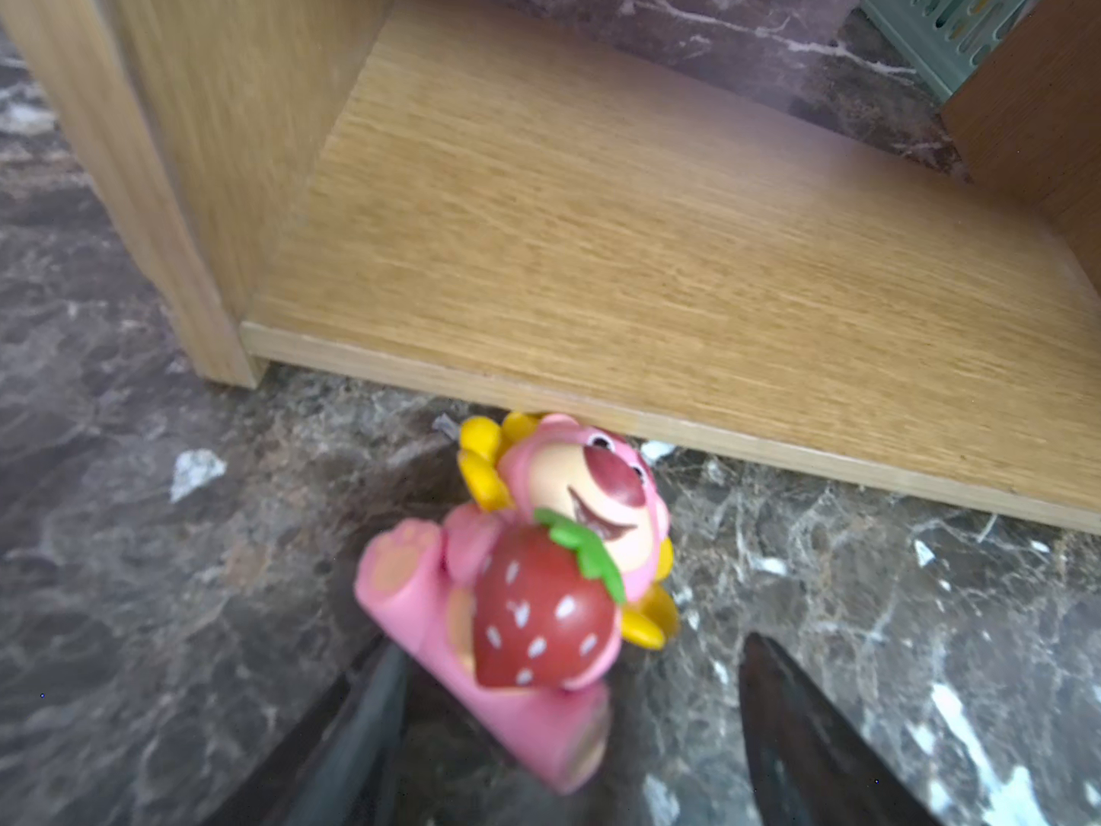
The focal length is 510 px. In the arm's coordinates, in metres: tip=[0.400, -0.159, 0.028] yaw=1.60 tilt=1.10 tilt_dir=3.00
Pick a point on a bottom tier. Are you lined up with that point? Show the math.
Bottom tier: at (648, 237)
Going straight down, the gripper lands at: (573, 663)
Gap right in the picture ~ 0.020 m
Gap up in the picture ~ 0.103 m
Picture right, in the arm's axes = (cos(yaw), sin(yaw)) = (cos(1.60), sin(1.60)) = (-0.029, 1.000)
Picture up, in the arm's axes = (-sin(yaw), cos(yaw)) = (-1.000, -0.029)
Move = gap right * picture right + gap up * picture up = 0.020 * (-0.029, 1.000) + 0.103 * (-1.000, -0.029) = (-0.104, 0.017) m
New position = tip + move = (0.400, -0.159) + (-0.104, 0.017) = (0.296, -0.142) m
Length of the move = sqrt((-0.104)**2 + 0.017**2) = 0.105 m
Lined up (within 0.02 m)? 0.105 >= 0.02, so no
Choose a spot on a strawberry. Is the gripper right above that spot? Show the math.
Strawberry: at (530, 575)
Going straight down, the gripper lands at: (573, 663)
Gap right in the picture ~ -0.016 m
Gap up in the picture ~ 0.006 m
Picture right, in the arm's axes = (cos(yaw), sin(yaw)) = (cos(1.60), sin(1.60)) = (-0.029, 1.000)
Picture up, in the arm's axes = (-sin(yaw), cos(yaw)) = (-1.000, -0.029)
Move = gap right * picture right + gap up * picture up = -0.016 * (-0.029, 1.000) + 0.006 * (-1.000, -0.029) = (-0.006, -0.016) m
New position = tip + move = (0.400, -0.159) + (-0.006, -0.016) = (0.394, -0.175) m
Length of the move = sqrt((-0.006)**2 + (-0.016)**2) = 0.017 m
Lined up (within 0.02 m)? 0.017 < 0.02, so yes
